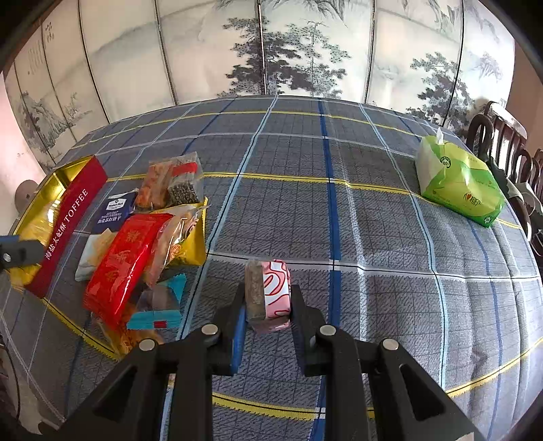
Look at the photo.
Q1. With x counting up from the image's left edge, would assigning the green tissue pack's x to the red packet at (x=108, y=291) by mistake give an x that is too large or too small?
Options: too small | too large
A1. too large

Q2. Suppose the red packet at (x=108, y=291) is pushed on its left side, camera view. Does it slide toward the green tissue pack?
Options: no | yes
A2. yes

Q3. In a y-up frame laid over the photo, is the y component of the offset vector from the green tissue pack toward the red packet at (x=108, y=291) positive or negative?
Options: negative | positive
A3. negative

